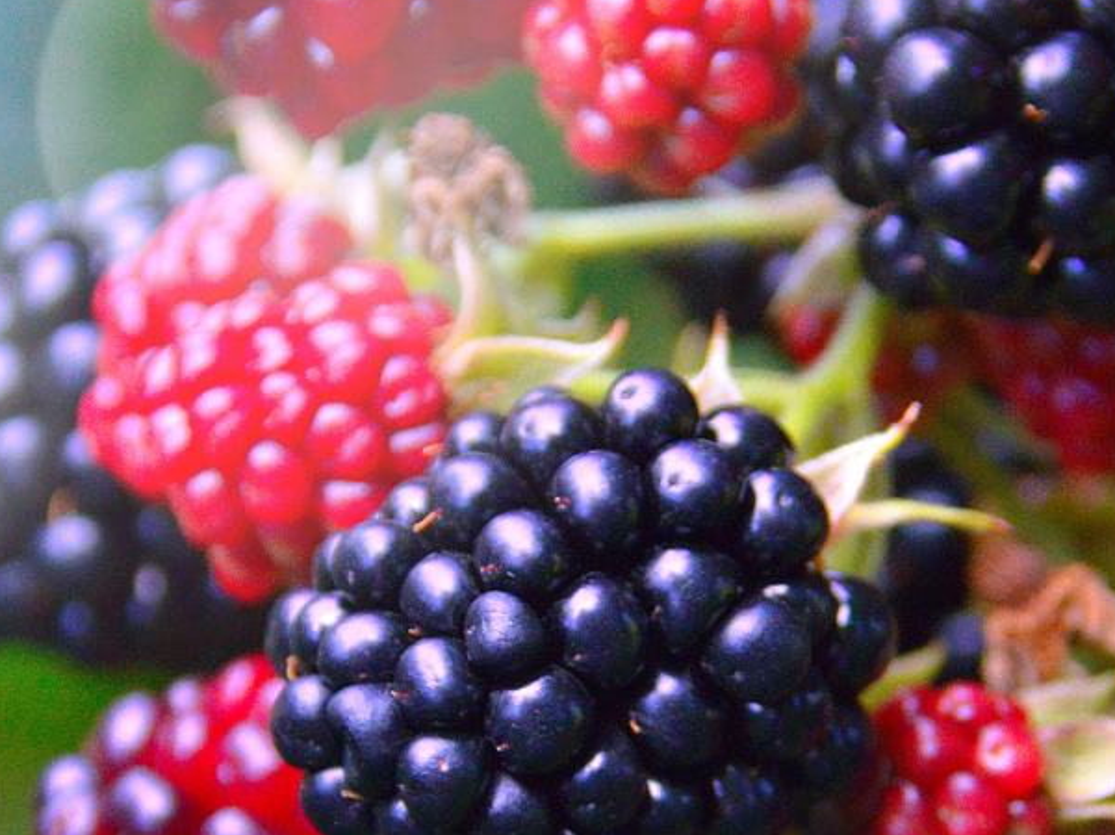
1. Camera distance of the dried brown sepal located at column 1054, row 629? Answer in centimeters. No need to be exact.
Roughly 11 centimeters.
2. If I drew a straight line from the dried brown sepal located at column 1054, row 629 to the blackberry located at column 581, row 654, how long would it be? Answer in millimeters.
My estimate is 24 millimeters.
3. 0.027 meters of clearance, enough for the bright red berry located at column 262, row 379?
Yes.
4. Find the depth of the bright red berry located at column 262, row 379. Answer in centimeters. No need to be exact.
11 centimeters, roughly.
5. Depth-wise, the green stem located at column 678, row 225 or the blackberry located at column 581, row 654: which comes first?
The blackberry is closer to the camera.
